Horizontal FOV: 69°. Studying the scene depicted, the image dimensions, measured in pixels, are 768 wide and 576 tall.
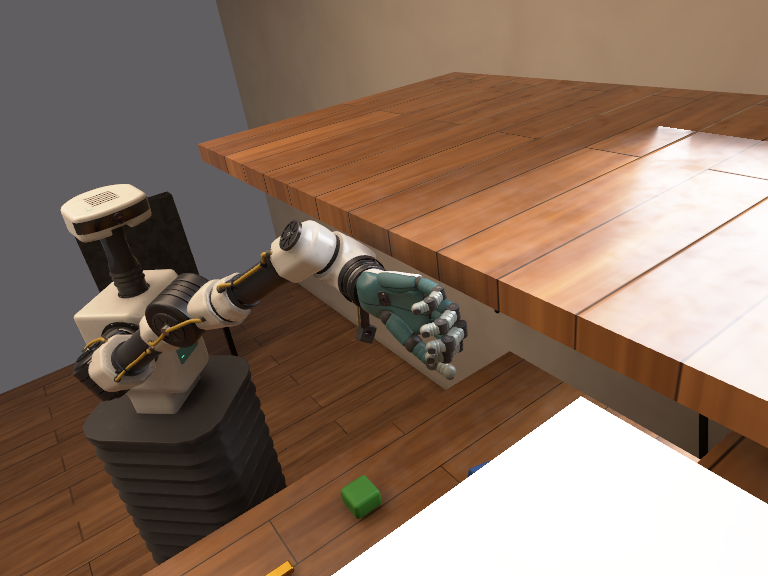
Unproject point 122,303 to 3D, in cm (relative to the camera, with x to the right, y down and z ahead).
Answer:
(-56.1, 3.3, 120.6)

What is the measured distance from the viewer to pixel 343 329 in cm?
359.0

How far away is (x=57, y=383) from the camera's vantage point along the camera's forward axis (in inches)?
138.02

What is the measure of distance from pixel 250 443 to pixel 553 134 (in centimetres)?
103.9

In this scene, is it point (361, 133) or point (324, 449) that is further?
point (324, 449)

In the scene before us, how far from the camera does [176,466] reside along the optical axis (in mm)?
1301

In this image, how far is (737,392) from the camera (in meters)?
0.411

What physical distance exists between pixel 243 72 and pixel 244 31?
293 mm

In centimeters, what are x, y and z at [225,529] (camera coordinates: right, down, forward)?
(-30.6, 46.7, 108.7)

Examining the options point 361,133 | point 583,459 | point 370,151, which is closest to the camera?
point 583,459

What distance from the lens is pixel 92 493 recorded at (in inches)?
104.86

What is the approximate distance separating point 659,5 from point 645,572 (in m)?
1.411

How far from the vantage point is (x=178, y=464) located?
4.243 ft

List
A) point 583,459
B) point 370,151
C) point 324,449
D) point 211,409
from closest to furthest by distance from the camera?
point 583,459 < point 370,151 < point 211,409 < point 324,449

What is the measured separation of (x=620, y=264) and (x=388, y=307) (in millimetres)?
267

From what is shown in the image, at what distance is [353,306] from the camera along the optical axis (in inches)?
138.95

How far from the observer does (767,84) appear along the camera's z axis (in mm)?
1209

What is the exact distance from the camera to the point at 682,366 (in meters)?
0.442

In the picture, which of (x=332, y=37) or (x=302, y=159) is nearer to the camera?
(x=302, y=159)

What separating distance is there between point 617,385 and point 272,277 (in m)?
1.525

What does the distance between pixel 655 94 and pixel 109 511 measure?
2.685m

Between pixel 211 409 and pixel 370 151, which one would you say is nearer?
pixel 370 151

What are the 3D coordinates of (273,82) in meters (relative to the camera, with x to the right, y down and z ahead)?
(-0.633, -1.176, 3.218)
